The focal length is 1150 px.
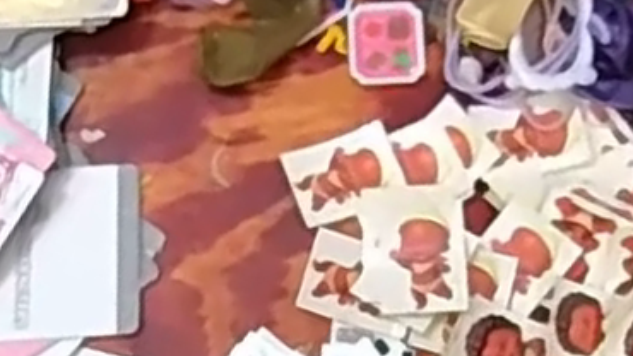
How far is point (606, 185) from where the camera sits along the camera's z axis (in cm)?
40.2

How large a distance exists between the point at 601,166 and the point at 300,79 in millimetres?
114

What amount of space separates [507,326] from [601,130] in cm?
7.7

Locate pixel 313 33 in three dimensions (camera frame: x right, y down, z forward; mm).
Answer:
(-1, -54, 432)

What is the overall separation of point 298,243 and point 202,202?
0.04 metres

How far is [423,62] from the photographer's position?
0.43 m

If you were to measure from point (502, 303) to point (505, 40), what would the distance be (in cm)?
9.4

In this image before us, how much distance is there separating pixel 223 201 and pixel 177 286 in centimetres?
3.5

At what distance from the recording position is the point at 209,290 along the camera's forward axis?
16.02 inches

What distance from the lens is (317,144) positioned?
0.42 metres

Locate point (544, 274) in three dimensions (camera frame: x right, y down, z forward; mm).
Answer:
(79, 34, 399)

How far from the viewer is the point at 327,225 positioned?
40.9cm

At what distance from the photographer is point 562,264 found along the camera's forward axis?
396mm

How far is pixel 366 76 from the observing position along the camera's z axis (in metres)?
0.43

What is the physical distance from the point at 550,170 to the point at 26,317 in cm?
19.1

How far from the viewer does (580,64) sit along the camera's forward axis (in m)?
0.40

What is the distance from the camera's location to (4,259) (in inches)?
16.03

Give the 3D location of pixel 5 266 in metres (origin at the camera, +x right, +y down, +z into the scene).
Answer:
(-0.109, 0.031, 0.407)
